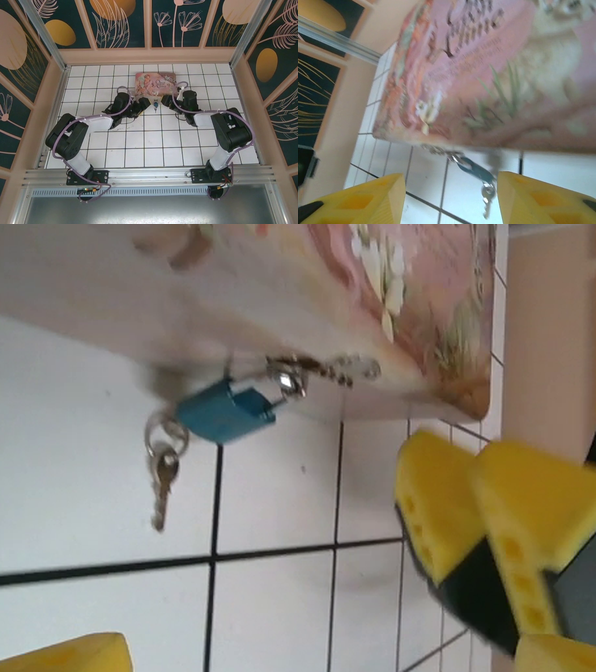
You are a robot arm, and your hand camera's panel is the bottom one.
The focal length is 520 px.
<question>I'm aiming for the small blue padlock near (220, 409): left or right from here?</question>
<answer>left</answer>
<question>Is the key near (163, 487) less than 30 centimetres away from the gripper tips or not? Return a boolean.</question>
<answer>true</answer>
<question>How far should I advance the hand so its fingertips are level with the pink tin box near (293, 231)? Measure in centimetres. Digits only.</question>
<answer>5.0</answer>
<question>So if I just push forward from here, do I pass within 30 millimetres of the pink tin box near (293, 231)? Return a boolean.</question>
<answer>false</answer>
